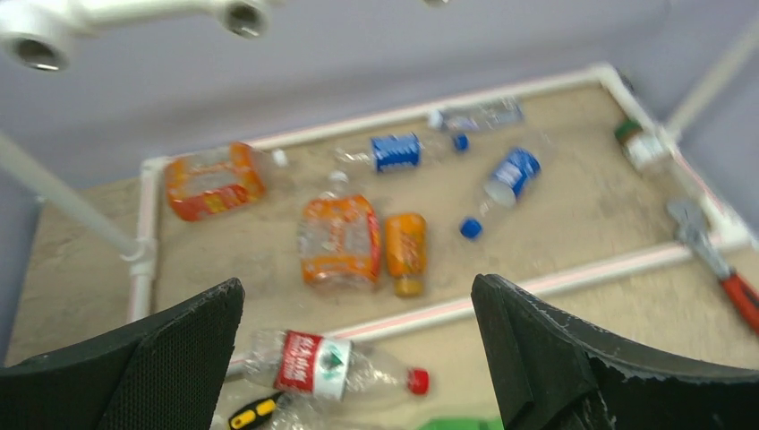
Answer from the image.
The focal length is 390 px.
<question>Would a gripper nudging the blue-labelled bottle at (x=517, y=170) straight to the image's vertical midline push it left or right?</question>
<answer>Left</answer>
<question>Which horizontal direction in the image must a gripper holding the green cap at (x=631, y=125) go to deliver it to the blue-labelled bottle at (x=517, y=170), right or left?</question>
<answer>Left</answer>
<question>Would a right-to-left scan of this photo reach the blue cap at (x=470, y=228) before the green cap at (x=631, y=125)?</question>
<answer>No</answer>
